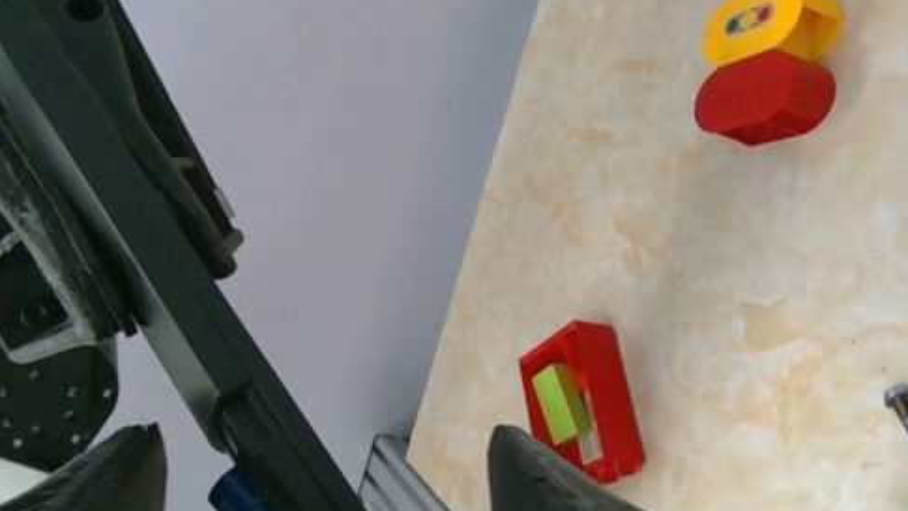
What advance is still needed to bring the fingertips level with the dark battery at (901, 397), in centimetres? 12.4
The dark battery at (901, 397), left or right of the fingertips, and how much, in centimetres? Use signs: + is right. 25.1
